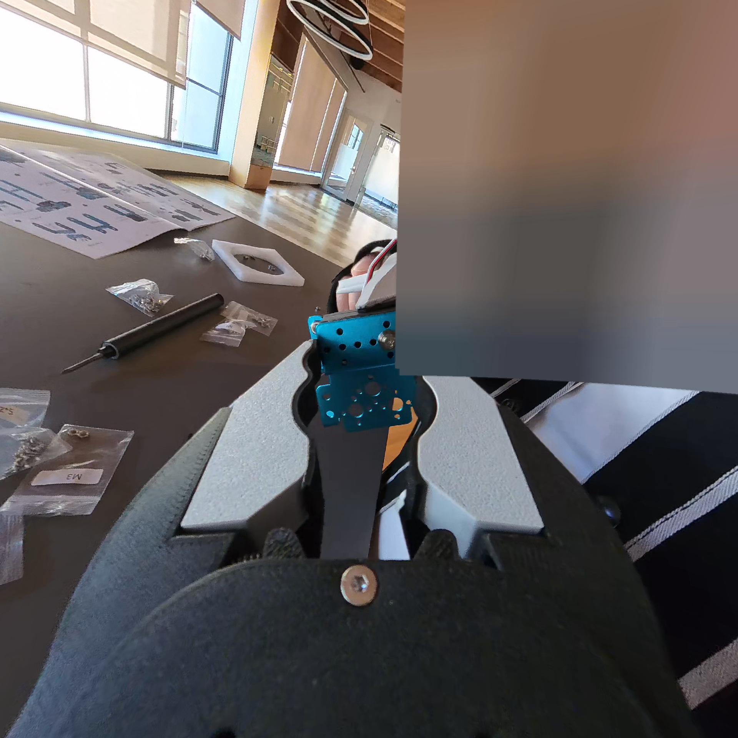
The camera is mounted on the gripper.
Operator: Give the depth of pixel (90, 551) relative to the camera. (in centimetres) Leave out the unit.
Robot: 16.2
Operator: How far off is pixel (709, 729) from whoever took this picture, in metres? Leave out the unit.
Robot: 0.136
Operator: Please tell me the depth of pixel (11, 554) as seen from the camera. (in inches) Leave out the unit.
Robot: 5.9
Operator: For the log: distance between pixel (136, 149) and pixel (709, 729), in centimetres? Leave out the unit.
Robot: 531.7
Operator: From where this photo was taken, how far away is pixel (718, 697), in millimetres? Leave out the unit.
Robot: 137
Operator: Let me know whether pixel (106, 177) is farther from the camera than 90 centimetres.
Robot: no
